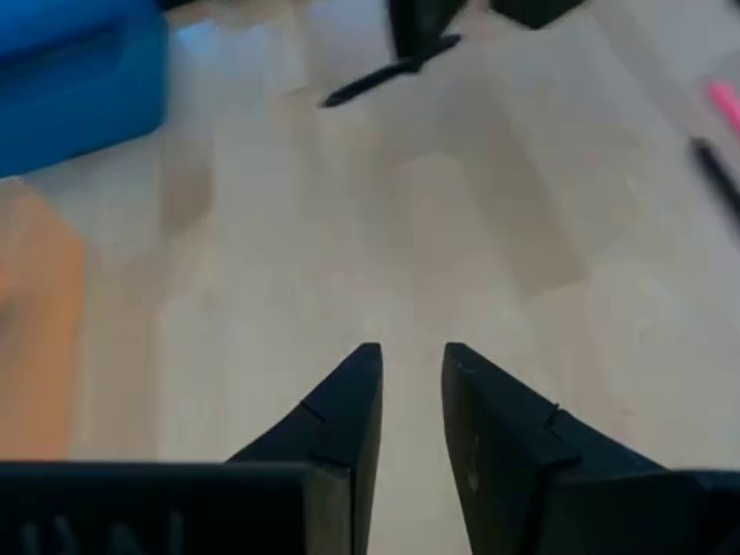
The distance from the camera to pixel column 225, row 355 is 32.7 cm.
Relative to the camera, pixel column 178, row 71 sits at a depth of 48.7 cm.
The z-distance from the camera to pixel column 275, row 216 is 37.4 cm.
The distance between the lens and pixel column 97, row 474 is 3.5 cm.
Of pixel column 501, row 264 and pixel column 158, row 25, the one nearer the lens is pixel column 501, row 264.
